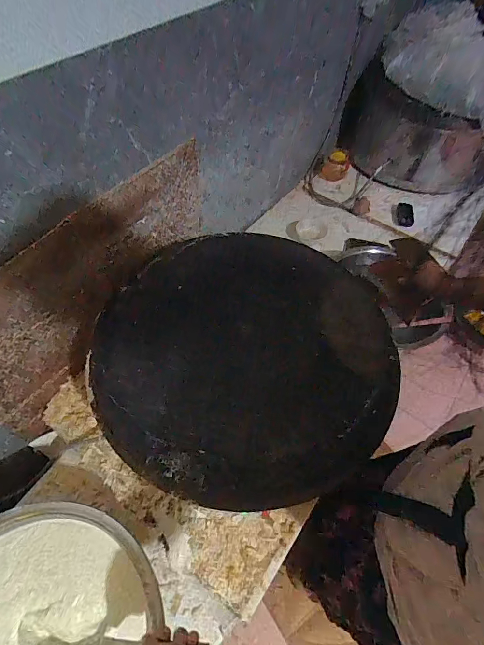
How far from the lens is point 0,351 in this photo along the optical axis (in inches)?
25.27

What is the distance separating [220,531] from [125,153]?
2.487ft

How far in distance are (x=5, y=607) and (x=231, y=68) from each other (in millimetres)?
976

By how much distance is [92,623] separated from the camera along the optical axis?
529mm

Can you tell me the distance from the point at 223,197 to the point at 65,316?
20.79 inches

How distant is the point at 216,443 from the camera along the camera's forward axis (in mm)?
514

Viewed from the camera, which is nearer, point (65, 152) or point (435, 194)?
point (65, 152)

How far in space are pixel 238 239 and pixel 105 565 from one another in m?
0.652

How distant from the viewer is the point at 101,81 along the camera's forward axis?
511 millimetres

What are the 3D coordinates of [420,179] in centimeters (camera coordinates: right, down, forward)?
(62.5, -49.9, 119.6)

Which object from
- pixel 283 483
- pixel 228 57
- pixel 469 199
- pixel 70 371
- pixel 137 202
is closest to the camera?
pixel 283 483

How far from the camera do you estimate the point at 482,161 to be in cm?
116.3

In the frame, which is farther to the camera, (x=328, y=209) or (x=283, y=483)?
(x=328, y=209)

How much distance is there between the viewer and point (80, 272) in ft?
2.213

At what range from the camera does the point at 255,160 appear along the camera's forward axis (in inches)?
39.56

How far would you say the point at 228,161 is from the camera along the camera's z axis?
89.3cm

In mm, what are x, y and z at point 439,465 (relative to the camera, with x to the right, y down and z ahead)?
(285, 206, 495)

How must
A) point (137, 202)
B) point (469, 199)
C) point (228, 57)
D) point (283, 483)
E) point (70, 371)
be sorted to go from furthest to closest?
point (469, 199) > point (70, 371) > point (137, 202) > point (228, 57) > point (283, 483)

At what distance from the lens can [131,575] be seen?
56.4 centimetres

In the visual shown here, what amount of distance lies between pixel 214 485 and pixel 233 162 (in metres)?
0.777

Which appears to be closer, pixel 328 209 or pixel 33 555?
pixel 33 555

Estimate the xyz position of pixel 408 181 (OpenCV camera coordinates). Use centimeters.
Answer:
(58.3, -49.4, 119.6)

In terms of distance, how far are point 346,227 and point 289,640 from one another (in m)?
1.323
